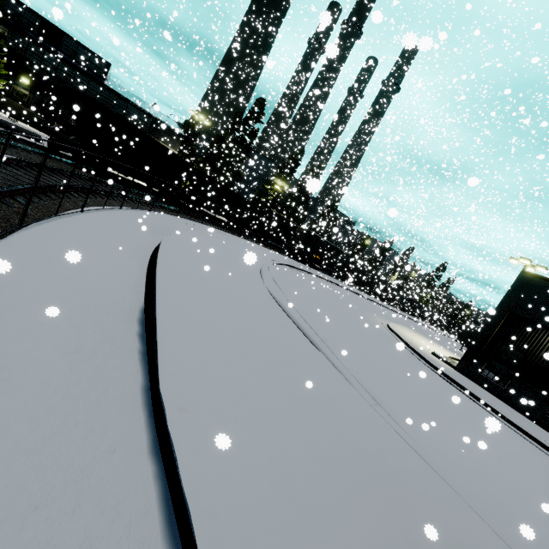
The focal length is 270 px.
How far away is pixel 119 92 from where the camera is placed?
31.6 meters

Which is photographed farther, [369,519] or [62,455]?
[369,519]

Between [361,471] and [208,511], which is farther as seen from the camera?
[361,471]

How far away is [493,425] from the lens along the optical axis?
346 centimetres

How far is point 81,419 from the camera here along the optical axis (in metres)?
2.89

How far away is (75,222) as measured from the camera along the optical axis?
27.9 feet

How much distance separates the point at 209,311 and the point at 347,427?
396 centimetres

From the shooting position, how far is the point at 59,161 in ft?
54.6

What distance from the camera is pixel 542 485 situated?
8102 mm

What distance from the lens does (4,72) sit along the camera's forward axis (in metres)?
24.2

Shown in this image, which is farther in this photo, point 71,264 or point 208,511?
point 71,264

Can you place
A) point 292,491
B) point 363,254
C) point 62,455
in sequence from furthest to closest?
point 363,254, point 292,491, point 62,455

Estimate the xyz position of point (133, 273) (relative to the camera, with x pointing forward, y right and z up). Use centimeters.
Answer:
(712, -366, 3)

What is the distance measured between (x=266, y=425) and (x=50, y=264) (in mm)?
5176

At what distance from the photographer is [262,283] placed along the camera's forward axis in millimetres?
13375

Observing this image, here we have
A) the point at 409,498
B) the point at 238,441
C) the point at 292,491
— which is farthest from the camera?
the point at 409,498

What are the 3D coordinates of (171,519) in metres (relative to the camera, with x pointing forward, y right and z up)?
(2.74, -1.03, -2.45)

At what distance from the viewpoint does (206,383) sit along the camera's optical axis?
4.21m

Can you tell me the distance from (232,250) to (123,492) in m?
16.6

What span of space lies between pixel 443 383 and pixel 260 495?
15102 millimetres

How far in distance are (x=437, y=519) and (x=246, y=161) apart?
52.7 m

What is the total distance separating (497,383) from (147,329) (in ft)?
70.0

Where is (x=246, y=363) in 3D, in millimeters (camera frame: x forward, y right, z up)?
(5395, -548, -1745)
